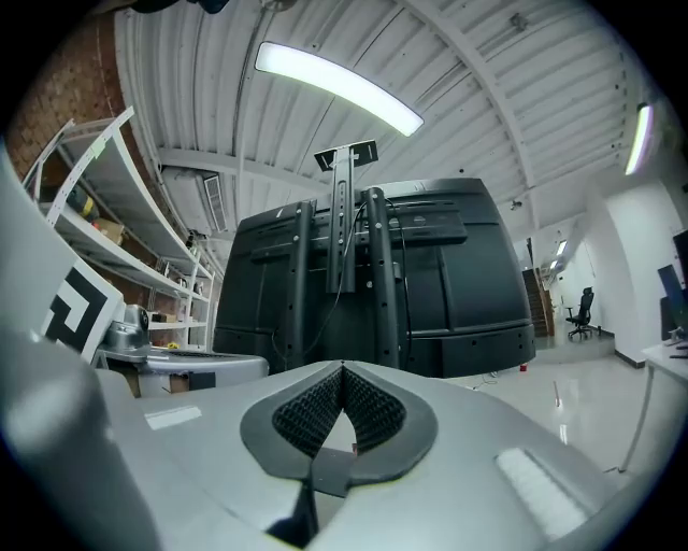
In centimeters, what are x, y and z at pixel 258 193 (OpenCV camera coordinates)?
(-123.4, -122.6, 202.5)

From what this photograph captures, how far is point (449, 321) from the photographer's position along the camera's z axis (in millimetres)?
373

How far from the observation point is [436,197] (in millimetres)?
499

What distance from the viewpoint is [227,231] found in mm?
2750

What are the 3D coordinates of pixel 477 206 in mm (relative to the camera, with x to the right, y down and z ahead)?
(471, -256, 452)

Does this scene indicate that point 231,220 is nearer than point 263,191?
No

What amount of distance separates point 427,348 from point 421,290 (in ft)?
0.505

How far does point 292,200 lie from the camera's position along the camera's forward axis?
7.341ft

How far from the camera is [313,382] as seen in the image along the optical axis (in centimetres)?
7.7

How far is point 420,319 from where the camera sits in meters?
0.398

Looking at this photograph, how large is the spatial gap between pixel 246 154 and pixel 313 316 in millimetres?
2062

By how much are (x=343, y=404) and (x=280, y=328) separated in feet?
1.431

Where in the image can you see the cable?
(340, 290)

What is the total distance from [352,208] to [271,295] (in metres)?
0.393

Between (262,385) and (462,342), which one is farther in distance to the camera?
(462,342)

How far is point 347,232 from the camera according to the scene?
432mm

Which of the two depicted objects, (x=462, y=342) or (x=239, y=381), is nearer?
(x=239, y=381)

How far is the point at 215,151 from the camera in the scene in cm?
126.8
